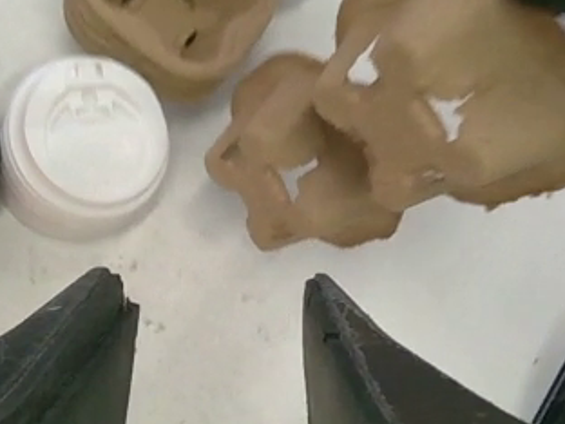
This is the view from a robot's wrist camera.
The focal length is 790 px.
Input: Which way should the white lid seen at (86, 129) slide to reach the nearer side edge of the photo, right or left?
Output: left
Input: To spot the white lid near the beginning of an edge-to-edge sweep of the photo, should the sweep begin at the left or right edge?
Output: left
